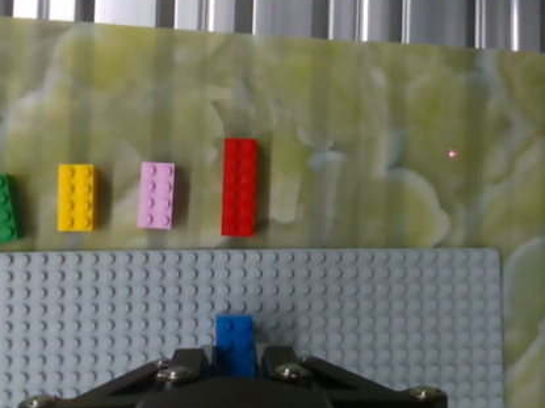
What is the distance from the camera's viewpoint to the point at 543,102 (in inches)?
12.44

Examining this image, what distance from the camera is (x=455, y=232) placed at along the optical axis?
0.308 meters

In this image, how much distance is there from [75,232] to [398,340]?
16.8cm

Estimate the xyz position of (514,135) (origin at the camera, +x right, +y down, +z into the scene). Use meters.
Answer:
(0.125, -0.035, 0.314)

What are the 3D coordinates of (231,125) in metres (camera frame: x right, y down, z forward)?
(-0.021, -0.040, 0.298)

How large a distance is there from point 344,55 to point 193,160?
0.310 feet

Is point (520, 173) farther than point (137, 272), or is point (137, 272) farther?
point (520, 173)

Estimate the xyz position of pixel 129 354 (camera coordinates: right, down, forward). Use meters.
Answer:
(-0.069, 0.073, 0.285)

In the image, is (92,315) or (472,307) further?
(472,307)

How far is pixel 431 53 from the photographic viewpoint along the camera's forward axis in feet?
1.019

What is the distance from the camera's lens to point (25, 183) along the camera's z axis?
285mm

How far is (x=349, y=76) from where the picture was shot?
0.306 metres

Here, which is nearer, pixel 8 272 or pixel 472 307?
pixel 8 272

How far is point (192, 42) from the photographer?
297mm

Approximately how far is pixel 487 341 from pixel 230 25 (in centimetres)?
20.5

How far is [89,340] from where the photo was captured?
0.925 feet

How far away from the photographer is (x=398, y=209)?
0.305m

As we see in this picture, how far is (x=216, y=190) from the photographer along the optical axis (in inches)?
11.63

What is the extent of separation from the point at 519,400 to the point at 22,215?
0.263m

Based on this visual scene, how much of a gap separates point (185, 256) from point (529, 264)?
0.574ft

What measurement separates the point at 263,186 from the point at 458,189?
0.330ft
